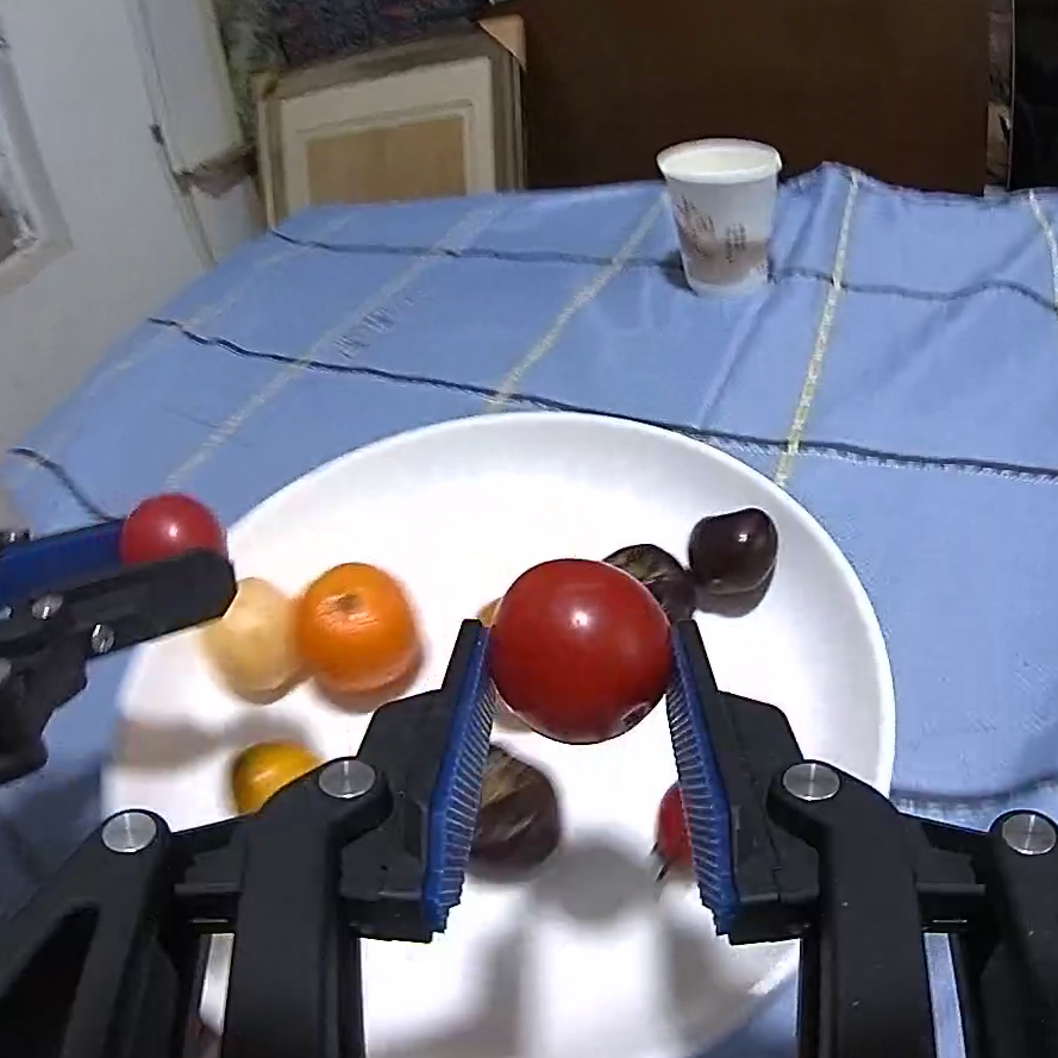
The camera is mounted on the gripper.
Does dragging the white paper cup near (719, 186) leftward take it away from the middle of the image?
No.
Moving straight from the camera at a steady speed, which of the white paper cup near (719, 186) or the red tomato near (580, 643) would be reached sooner?
The red tomato.
